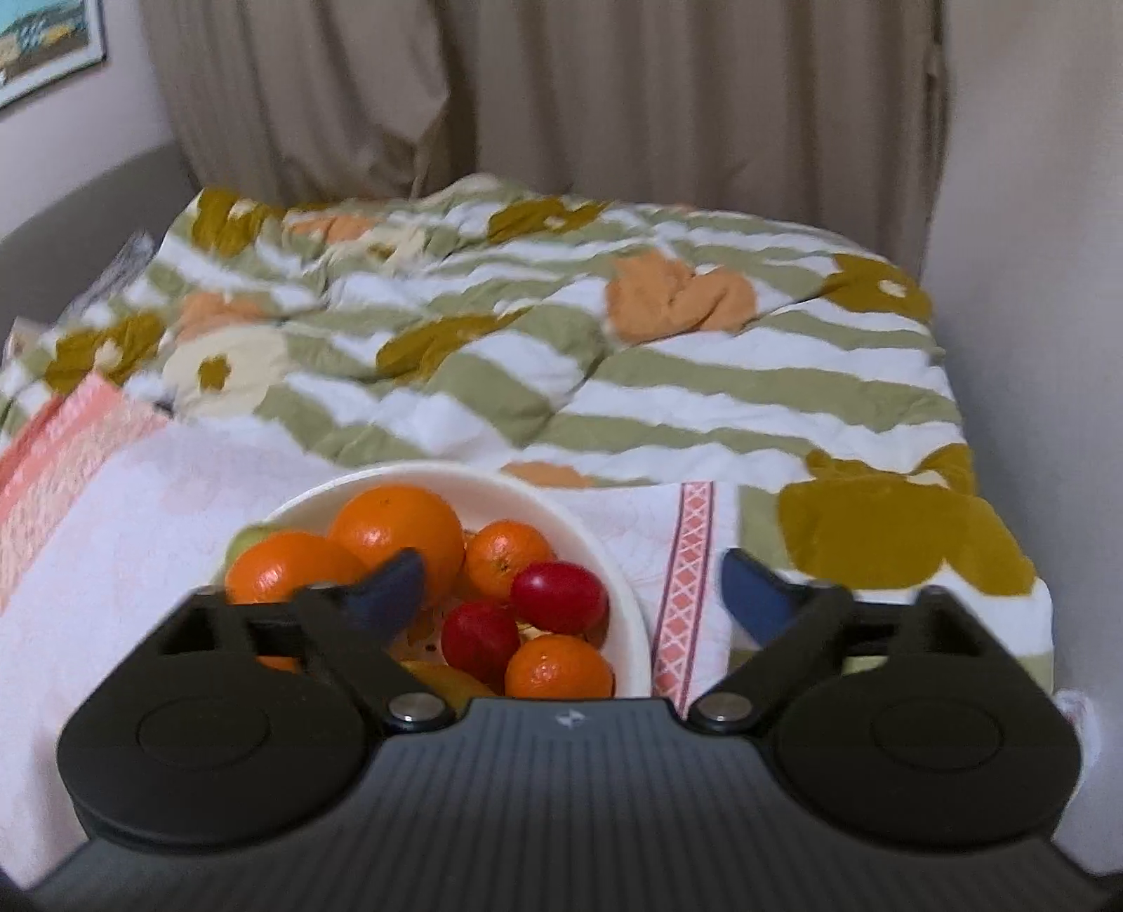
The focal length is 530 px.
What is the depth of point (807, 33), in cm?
77.7
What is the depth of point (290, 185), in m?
1.248
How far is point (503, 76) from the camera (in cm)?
100.6
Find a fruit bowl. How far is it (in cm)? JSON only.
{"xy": [481, 498], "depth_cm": 23.2}
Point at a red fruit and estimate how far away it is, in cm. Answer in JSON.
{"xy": [559, 596], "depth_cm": 17.6}
